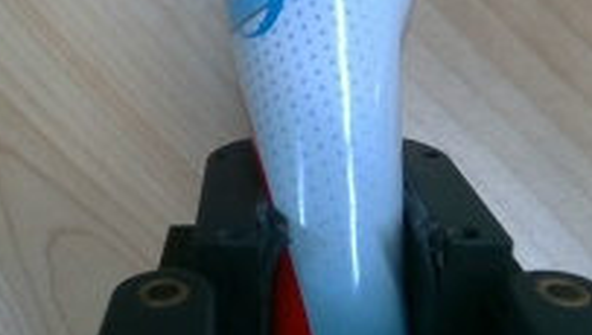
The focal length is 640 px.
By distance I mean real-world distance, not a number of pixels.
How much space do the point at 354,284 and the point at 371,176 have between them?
0.014m

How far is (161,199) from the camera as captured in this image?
0.512 ft

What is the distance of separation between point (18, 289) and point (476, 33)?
132mm

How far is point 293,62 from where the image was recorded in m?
0.084

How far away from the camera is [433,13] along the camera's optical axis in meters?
0.167

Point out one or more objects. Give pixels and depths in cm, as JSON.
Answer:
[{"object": "toothpaste tube", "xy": [322, 97], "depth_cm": 8.3}]

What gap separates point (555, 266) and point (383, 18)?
9.5 cm

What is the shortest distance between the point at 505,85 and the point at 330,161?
9.5cm

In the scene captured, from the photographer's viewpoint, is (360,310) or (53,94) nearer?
(360,310)

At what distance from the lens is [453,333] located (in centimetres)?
7.8

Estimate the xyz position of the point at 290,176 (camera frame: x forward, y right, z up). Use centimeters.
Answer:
(8.5, -0.1, -0.1)

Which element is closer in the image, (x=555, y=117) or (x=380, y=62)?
(x=380, y=62)

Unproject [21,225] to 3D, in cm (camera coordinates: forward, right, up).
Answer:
(15.5, -6.8, -1.4)

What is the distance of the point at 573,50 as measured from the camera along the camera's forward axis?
0.541ft

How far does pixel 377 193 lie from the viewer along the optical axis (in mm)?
85

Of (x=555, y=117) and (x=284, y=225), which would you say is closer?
(x=284, y=225)

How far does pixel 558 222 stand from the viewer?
6.13 inches

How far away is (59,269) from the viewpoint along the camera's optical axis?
0.153 m
